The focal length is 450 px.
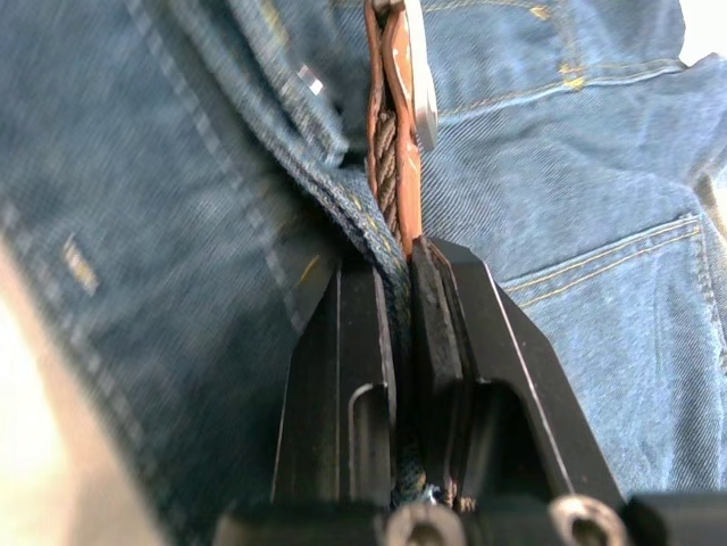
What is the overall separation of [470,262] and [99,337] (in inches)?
2.63

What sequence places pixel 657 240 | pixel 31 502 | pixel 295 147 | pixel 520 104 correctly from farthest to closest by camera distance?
pixel 657 240 > pixel 520 104 > pixel 295 147 > pixel 31 502

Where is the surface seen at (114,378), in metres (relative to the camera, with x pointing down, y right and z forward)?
(0.019, -0.043, 0.076)

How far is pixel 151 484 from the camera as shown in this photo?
0.075 metres

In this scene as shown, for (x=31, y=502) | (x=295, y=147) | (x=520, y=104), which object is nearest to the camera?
(x=31, y=502)

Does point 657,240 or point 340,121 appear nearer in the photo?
point 340,121

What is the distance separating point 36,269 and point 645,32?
0.295 metres

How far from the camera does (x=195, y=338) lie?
8.2 centimetres

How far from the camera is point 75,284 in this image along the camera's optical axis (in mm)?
78

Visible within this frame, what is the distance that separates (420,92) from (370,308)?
5.1 centimetres

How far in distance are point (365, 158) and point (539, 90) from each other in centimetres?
10.7

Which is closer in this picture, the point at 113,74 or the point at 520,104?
the point at 113,74

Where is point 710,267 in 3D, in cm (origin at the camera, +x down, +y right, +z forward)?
(-0.1, 17.5, 22.1)

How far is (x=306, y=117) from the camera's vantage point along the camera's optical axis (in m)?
0.093

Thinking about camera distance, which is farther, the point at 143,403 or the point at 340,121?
the point at 340,121

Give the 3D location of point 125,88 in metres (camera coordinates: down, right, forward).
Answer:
(-0.036, -0.047, 0.087)

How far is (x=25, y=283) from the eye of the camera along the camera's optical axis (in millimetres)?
74

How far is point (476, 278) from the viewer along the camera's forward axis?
7.5 centimetres

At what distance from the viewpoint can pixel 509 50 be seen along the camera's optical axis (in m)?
0.161

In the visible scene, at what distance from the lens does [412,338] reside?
74 mm

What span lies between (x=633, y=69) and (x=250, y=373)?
246 mm

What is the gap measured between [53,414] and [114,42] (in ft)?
0.231

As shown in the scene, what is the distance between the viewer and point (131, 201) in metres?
0.084
